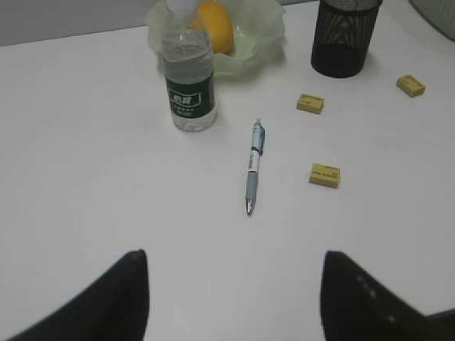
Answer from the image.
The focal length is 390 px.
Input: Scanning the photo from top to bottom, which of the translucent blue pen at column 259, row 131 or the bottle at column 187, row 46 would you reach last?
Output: The translucent blue pen
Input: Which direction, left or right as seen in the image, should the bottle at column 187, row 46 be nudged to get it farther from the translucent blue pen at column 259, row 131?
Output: Left
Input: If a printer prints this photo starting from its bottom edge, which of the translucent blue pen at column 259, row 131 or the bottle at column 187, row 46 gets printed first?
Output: The translucent blue pen
